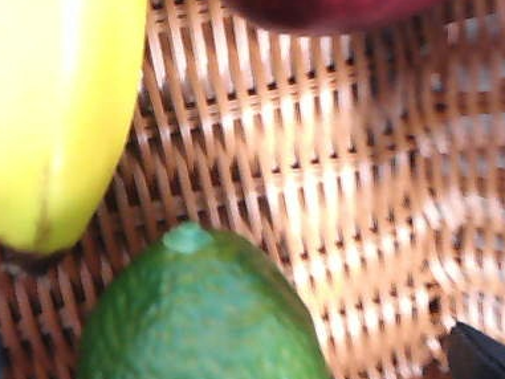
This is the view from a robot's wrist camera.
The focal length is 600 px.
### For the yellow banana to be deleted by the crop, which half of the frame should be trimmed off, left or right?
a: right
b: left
b

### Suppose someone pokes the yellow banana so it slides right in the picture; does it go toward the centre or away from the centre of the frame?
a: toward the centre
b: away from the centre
a

